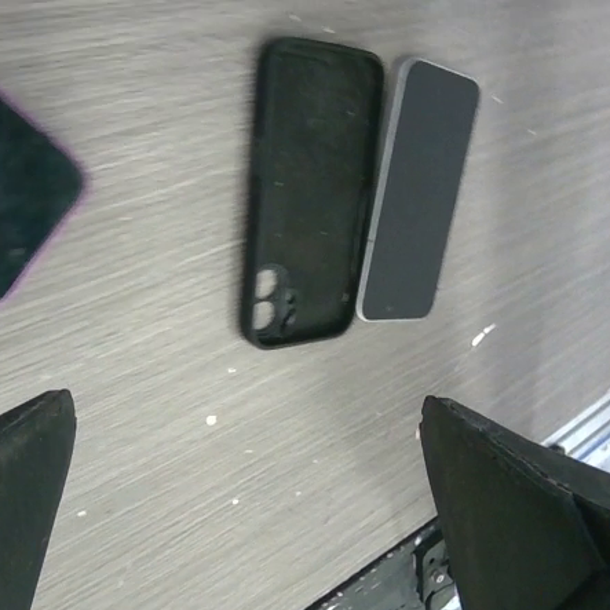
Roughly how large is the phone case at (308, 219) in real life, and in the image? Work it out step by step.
Real span ≈ 15.4 cm
Endpoints: (297, 344), (324, 43)
Apparent span = √((324 - 297)² + (344 - 43)²) = 302 px
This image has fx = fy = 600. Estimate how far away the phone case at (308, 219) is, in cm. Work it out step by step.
Depth = focal length · real span / apparent span = 600 · 15.4 / 302 = 30.6 cm
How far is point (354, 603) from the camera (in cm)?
46.5
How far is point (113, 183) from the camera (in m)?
0.25
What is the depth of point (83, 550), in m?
0.30
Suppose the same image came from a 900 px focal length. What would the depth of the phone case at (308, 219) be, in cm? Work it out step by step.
Depth = focal length · real span / apparent span = 900 · 15.4 / 302 = 45.9 cm
